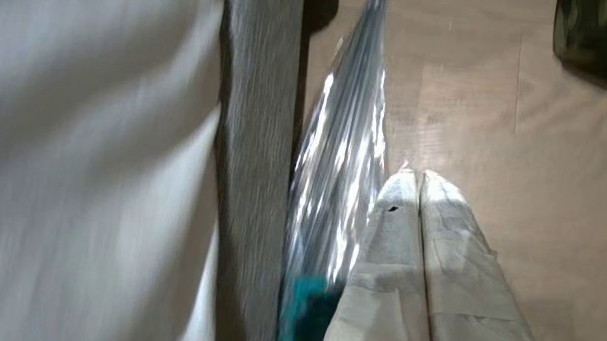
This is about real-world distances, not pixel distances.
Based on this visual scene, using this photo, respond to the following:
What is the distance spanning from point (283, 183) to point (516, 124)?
0.314m

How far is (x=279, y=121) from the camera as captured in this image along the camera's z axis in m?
0.444

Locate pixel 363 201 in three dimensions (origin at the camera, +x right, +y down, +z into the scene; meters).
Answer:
(0.071, 0.037, 0.576)

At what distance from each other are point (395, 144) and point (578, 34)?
24.3 cm

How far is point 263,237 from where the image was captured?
401mm

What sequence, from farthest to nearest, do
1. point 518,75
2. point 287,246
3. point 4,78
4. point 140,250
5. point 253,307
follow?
point 518,75
point 287,246
point 253,307
point 140,250
point 4,78

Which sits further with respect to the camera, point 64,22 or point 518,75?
point 518,75

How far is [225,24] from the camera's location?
0.314 meters

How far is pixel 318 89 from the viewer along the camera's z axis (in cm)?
64.1

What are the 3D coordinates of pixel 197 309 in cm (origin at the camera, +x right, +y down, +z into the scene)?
(-5.5, 7.4, 26.5)

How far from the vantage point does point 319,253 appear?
54.0cm

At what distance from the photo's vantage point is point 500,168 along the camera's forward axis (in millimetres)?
588

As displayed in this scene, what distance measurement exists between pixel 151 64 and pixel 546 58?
53.8cm

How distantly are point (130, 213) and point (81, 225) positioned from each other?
0.030m

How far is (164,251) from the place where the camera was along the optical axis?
218mm

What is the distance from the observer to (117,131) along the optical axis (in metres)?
0.198

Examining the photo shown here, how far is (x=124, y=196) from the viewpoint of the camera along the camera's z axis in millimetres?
206

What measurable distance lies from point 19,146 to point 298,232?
41.6cm

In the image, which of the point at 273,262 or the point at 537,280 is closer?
the point at 273,262

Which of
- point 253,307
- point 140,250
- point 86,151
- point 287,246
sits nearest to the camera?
point 86,151

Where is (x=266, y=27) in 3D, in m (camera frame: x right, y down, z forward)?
(-0.026, -0.103, 0.377)

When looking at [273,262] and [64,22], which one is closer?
[64,22]

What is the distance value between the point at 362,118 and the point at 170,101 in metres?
0.397
